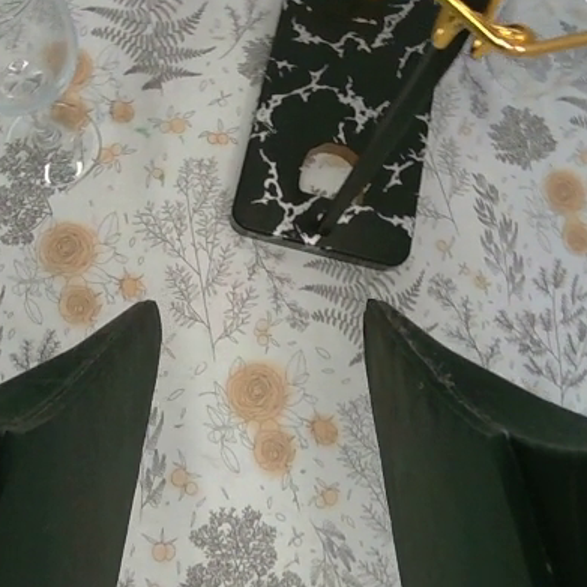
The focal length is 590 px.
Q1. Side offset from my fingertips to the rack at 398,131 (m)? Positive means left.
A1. -0.067

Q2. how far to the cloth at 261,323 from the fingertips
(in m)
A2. 0.291

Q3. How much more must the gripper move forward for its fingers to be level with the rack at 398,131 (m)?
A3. 0.151

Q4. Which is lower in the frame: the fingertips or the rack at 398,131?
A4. the fingertips

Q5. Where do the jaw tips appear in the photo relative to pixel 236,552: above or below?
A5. above

